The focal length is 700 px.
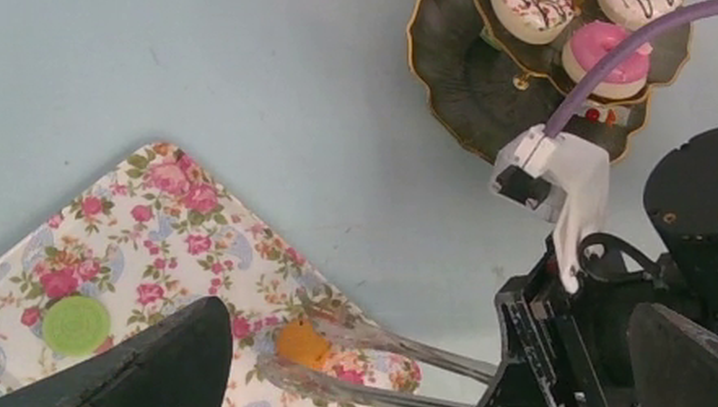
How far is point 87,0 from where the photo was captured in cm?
64.7

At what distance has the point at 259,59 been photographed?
0.65 metres

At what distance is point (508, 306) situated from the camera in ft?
1.07

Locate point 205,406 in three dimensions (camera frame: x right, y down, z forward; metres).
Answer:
(-0.029, 0.039, 0.137)

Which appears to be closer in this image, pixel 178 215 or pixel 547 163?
pixel 547 163

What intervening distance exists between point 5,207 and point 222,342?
0.48 m

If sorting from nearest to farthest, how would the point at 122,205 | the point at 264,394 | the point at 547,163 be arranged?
the point at 547,163 → the point at 264,394 → the point at 122,205

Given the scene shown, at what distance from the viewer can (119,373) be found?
0.10 m

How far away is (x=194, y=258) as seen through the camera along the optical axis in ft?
1.87

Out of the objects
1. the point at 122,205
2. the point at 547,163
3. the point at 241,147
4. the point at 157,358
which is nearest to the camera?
the point at 157,358

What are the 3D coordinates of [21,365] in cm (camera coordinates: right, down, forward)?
(-23.8, 11.6, 51.8)

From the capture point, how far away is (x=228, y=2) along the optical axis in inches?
26.42

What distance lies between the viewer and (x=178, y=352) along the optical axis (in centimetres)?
12.4

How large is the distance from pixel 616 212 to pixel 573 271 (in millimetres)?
360

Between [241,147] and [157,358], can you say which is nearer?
[157,358]

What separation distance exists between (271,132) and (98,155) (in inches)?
5.51

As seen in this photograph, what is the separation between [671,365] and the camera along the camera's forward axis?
0.12m

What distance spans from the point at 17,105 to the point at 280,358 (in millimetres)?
297

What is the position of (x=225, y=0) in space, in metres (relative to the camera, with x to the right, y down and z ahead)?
(-0.121, -0.186, 0.672)

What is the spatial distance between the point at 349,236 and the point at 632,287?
1.021 feet

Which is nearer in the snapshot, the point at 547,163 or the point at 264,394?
the point at 547,163

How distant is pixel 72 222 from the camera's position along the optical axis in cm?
56.4

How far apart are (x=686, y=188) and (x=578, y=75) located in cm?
29.2
